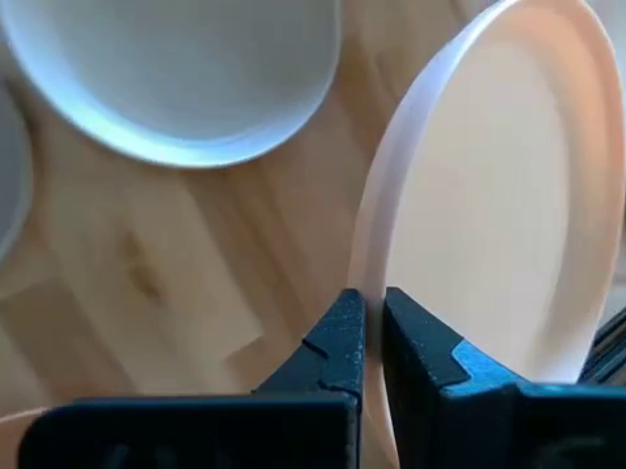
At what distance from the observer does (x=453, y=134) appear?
0.133 metres

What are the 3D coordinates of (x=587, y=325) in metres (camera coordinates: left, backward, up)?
(-0.124, -0.185, -0.041)

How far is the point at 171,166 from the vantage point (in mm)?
259

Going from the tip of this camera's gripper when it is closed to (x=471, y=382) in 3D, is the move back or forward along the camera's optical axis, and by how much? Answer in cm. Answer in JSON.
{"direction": "back", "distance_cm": 4.9}

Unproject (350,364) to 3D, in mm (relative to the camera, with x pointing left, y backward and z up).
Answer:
(-6, -66, -20)

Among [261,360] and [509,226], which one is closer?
[509,226]

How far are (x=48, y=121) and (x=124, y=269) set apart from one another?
0.101m

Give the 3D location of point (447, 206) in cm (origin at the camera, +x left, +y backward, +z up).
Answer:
(-4.5, -14.0, 0.9)

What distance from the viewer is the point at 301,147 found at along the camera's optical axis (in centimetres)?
31.8

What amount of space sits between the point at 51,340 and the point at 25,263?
0.050m

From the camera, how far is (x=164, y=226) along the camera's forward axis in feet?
0.941

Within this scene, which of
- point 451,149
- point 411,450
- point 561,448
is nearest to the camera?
point 561,448

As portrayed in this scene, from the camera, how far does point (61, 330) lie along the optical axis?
0.876 feet

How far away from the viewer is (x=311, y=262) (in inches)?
12.65

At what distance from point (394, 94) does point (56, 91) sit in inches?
9.32

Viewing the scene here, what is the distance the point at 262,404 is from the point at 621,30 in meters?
0.285

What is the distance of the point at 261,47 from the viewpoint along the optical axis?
306mm

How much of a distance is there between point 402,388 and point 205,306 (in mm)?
237

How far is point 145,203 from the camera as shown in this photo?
0.283 meters

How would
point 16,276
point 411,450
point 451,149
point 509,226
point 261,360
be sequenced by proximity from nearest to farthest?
point 411,450
point 451,149
point 509,226
point 16,276
point 261,360

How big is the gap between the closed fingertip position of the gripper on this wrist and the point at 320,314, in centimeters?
22.0

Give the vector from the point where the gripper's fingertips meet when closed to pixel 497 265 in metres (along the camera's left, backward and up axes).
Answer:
(-0.057, -0.054, 0.007)

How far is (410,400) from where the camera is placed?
7.4cm

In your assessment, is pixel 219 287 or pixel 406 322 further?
pixel 219 287

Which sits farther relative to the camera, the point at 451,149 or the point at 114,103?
the point at 114,103

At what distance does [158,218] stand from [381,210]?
218mm

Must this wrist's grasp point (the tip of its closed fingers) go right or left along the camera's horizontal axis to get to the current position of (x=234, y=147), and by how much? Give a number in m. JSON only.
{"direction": "left", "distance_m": 0.067}
